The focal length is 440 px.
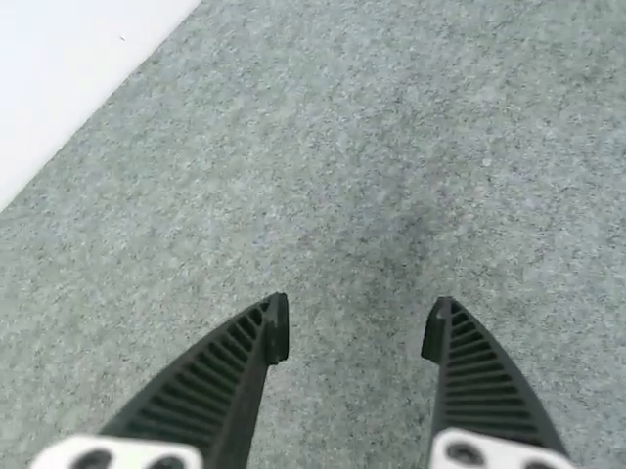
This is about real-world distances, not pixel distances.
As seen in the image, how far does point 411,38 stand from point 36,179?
320 mm

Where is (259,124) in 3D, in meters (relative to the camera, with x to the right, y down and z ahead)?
(-0.047, -0.081, 0.322)

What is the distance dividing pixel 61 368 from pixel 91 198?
0.420 feet

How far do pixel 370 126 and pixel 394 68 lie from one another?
0.050 m

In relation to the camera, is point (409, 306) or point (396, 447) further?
point (409, 306)

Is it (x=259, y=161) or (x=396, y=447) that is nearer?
(x=396, y=447)

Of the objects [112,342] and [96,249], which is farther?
[96,249]

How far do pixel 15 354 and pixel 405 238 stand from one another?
0.269 metres

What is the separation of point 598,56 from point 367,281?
0.641 feet

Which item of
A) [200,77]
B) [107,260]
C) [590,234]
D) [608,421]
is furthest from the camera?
[200,77]

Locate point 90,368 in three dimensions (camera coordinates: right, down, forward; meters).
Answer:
(-0.144, 0.083, 0.274)

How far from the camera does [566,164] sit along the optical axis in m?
0.244

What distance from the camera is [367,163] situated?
0.921ft

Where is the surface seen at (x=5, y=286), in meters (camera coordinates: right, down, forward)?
(-0.234, 0.038, 0.325)

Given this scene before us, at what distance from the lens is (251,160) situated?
31.0 centimetres

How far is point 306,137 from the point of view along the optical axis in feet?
0.998

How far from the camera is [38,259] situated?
1.074 ft

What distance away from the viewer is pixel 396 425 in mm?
213

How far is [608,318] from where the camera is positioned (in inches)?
8.16

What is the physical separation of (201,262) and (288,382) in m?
0.099

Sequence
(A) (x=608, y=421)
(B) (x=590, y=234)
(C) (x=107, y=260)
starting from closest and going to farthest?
(A) (x=608, y=421) < (B) (x=590, y=234) < (C) (x=107, y=260)

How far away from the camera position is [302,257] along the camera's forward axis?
0.871 feet

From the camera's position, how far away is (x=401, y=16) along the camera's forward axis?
328 mm
